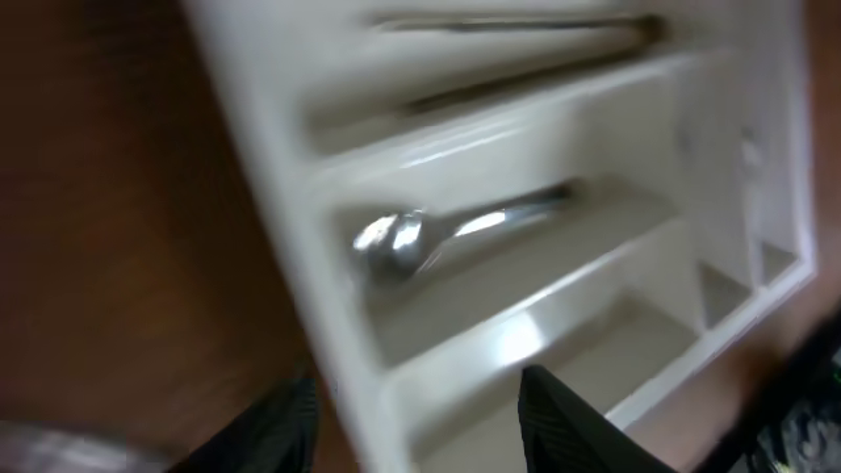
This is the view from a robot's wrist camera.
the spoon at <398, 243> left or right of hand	left
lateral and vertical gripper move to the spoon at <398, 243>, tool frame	1.3 cm to the left, 4.0 cm down
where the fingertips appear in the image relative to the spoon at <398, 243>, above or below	below
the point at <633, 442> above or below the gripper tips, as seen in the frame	below
